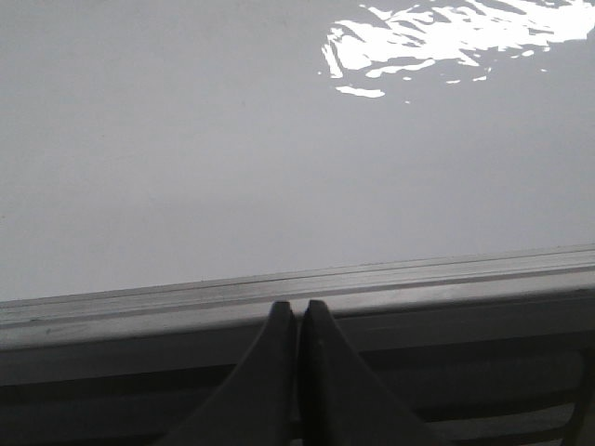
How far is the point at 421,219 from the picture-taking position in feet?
0.67

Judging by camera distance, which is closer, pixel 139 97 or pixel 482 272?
pixel 482 272

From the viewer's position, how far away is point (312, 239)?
20.7 centimetres

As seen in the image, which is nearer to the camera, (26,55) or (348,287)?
(348,287)

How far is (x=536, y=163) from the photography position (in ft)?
0.68

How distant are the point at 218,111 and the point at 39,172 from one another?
8.8 centimetres

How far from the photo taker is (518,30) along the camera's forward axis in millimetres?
215

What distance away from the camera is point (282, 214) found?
20.9 cm

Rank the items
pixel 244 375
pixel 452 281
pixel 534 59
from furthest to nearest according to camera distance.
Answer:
pixel 534 59, pixel 452 281, pixel 244 375

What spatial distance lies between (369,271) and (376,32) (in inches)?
4.46

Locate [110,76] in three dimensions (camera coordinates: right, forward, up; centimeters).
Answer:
(-9.0, 22.1, 6.1)

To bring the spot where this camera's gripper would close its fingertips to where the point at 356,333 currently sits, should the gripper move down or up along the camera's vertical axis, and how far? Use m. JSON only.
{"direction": "down", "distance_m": 0.020}

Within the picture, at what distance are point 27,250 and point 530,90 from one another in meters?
0.24

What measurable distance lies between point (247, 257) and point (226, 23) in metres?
0.11

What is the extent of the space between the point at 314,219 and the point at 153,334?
0.08 m

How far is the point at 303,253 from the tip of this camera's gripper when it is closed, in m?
0.09

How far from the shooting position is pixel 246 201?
21.1 centimetres

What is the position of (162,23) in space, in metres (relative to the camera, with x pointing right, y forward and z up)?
(-0.066, 0.223, 0.087)

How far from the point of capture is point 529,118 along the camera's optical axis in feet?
0.69

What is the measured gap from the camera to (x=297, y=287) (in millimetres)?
191

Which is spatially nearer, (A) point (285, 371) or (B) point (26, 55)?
(A) point (285, 371)

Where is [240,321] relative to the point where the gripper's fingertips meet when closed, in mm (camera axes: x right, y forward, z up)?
(-22, 63, -13)

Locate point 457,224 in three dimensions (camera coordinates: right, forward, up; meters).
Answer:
(0.071, 0.204, -0.009)

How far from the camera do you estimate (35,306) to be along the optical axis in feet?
0.61

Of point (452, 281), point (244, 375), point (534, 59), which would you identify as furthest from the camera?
point (534, 59)

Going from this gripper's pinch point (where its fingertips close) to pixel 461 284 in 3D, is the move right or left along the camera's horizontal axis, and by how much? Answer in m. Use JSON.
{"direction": "right", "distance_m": 0.066}
